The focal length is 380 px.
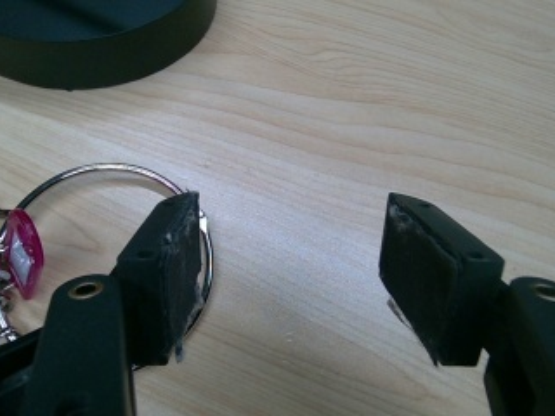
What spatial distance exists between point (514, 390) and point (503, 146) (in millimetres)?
178

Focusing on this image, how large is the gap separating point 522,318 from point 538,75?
9.30 inches

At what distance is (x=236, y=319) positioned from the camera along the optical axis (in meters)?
0.150

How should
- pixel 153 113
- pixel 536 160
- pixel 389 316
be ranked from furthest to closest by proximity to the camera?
pixel 536 160 → pixel 153 113 → pixel 389 316

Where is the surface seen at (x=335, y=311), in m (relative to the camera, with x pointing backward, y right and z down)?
(-0.157, 0.024, 0.043)

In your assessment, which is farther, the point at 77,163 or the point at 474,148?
the point at 474,148

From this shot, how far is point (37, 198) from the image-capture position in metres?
0.160

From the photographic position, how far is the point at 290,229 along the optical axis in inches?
6.70

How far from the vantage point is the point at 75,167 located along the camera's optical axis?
0.169m

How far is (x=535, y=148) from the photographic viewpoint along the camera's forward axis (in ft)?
0.694

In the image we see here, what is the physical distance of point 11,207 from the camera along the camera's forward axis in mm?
157

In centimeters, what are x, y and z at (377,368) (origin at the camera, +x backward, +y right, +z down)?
(-14.9, 3.9, 6.3)

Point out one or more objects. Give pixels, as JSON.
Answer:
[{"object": "big metal ring", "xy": [115, 177]}]

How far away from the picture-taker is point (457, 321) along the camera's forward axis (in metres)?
0.074

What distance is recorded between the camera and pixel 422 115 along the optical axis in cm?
21.1

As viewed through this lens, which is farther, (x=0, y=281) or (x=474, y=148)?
(x=474, y=148)

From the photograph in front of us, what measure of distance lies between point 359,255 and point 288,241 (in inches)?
1.27

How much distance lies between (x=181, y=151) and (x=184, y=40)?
64 mm
